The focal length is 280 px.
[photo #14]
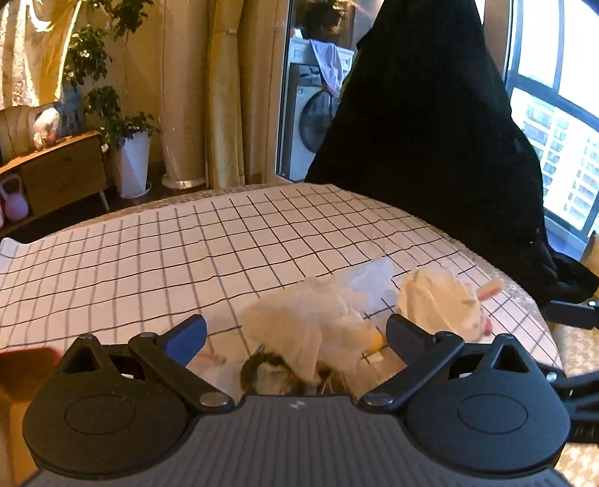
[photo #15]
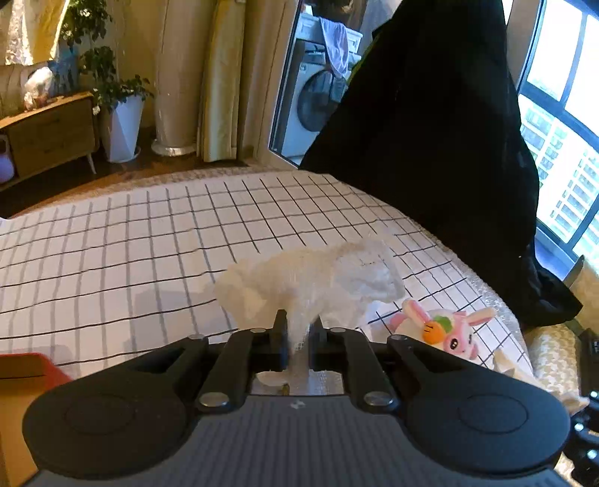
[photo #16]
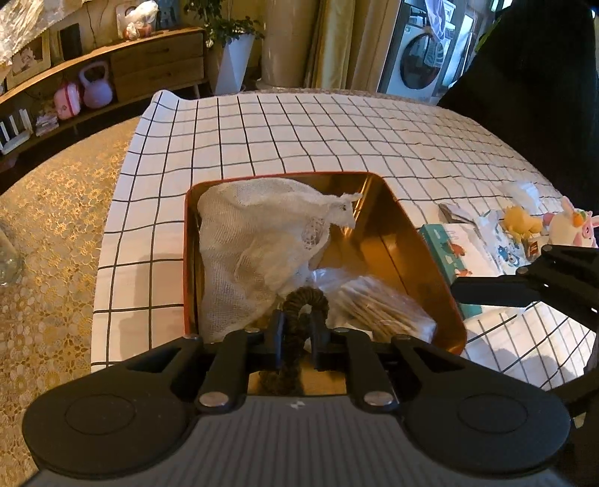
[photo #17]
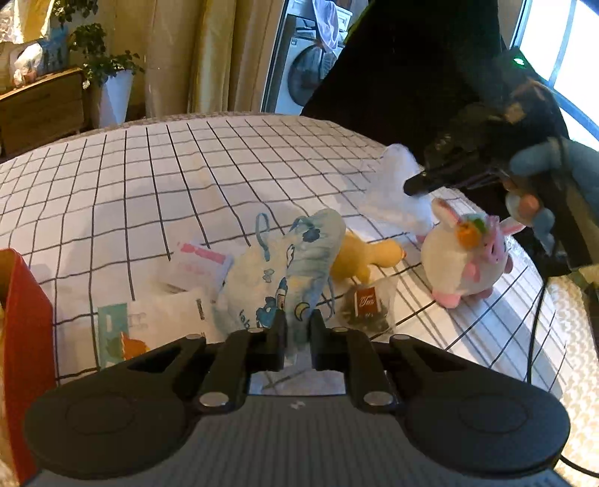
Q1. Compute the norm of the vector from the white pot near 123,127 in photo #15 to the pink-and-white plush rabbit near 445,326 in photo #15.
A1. 166.7 cm

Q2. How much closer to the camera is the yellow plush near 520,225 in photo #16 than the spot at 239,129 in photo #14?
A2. 114.7 cm

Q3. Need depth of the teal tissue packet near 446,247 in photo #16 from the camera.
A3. 26.4 cm

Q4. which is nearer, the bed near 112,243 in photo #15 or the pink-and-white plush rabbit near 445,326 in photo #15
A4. the pink-and-white plush rabbit

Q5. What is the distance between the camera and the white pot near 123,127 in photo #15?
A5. 123.3 cm

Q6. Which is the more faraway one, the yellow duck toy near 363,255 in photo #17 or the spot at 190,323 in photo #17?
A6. the yellow duck toy near 363,255 in photo #17

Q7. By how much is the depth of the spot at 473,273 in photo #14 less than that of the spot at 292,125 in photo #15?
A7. 124.4 cm

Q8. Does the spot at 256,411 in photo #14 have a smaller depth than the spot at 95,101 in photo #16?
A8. yes

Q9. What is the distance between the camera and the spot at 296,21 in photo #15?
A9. 107.6 cm

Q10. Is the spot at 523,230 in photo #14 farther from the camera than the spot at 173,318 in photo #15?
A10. yes

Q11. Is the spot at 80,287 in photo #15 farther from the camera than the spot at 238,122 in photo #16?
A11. no

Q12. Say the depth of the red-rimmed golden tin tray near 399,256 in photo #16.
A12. 23.4 cm

